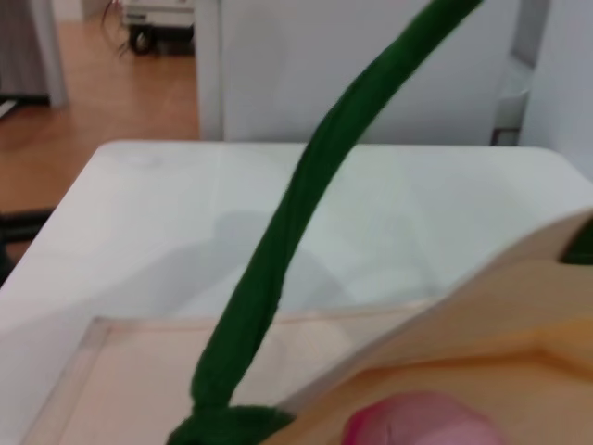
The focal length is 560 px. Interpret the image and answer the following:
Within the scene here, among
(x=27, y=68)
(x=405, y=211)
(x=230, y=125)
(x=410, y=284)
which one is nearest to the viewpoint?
(x=410, y=284)

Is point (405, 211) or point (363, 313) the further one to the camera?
point (405, 211)

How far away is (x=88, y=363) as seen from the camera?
36.9 centimetres

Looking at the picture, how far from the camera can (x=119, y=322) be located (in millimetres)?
403

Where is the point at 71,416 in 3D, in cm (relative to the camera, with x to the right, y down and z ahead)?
(-13.6, 11.3, 33.3)

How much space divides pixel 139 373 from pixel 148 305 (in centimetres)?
6.7

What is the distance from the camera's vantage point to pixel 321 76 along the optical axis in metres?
0.69

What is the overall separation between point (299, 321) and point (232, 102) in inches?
14.28

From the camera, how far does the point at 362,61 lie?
2.255 ft

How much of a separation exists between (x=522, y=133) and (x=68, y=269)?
0.65 metres

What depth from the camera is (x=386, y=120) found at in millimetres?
730

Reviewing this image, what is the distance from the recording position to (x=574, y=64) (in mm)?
696

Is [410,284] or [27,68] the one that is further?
[27,68]

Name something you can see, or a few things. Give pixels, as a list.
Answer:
- raised green handle (279,251)

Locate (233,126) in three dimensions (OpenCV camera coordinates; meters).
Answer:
(-0.088, -0.122, 0.705)

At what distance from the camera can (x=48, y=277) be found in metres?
0.45

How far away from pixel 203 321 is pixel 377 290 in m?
0.14

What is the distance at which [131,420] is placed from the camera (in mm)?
333
